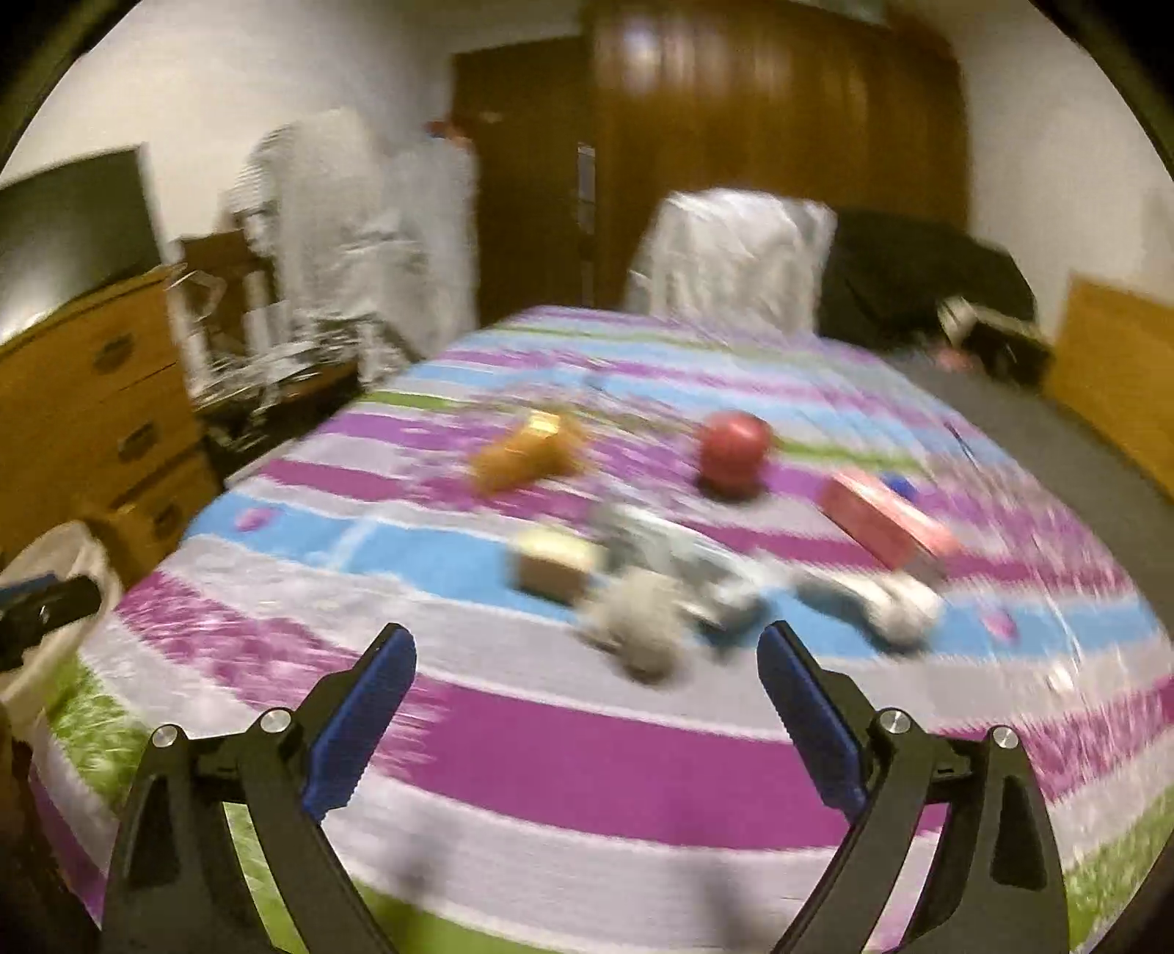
Which edge of the photo, right or left, is the pink box seen at (881,525) farther from?
left
When swapping the red ball and the gold wrapper, which object travels toward the left of the frame: the red ball or the gold wrapper?
the red ball
